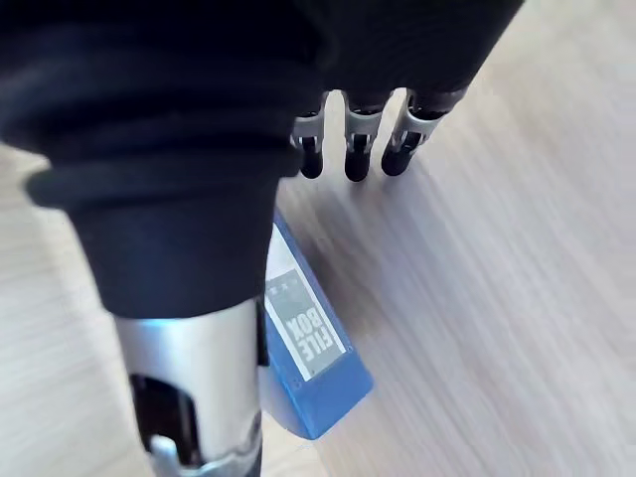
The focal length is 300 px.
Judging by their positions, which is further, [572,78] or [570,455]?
[570,455]

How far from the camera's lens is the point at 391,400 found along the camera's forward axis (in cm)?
21.9

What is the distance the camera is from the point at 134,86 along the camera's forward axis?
47mm

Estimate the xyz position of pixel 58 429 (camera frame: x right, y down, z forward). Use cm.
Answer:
(-20.9, 14.9, 24.3)

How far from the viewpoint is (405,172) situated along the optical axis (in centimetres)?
16.0

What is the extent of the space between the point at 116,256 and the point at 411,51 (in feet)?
0.258

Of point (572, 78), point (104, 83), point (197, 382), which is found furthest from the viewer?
point (572, 78)

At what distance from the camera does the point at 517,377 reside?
15.5cm

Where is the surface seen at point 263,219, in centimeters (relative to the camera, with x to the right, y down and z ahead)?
(-1.0, -0.7, 6.5)

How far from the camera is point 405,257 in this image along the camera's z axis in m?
0.178

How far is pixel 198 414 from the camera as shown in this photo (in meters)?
0.066

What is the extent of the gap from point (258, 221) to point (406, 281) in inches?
5.56

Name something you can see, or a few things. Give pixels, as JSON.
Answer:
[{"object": "blue folder", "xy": [313, 349]}]

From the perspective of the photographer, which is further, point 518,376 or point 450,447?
point 450,447

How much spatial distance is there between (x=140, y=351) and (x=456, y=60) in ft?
0.333

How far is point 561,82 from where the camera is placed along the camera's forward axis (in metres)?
0.109

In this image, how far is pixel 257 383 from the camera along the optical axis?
0.077 m
